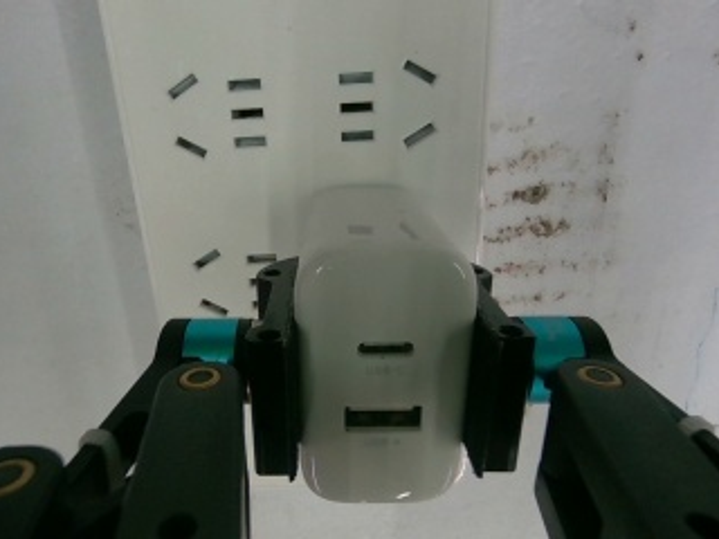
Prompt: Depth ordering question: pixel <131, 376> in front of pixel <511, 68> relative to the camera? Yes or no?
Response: no

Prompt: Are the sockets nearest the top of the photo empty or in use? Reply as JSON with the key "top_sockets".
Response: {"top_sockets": "empty"}

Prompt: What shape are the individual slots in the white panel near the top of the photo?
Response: The slots are thin rectangles.

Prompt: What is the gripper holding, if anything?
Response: The gripper is holding a white charger with two USB ports.

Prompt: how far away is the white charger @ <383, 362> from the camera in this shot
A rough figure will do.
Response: 8 centimeters

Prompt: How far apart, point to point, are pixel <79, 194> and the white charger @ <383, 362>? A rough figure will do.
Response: 12 centimeters

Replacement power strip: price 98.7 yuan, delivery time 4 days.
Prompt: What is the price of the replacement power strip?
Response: The replacement power strip costs 98.7 yuan.

